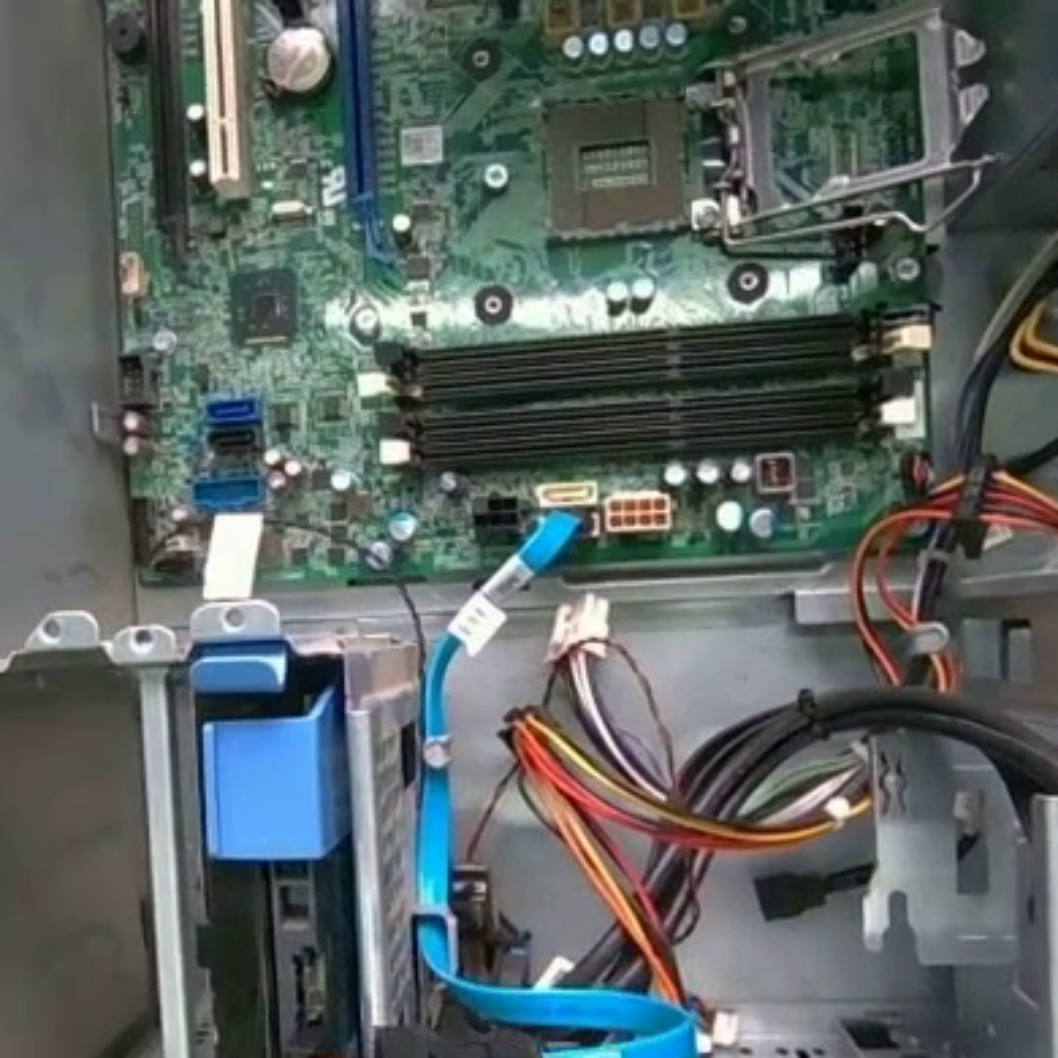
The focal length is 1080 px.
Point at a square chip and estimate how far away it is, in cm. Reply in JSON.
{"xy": [614, 150], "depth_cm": 32.0}
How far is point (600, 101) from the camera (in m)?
0.319
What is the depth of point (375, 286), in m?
0.334
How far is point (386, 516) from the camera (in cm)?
33.5
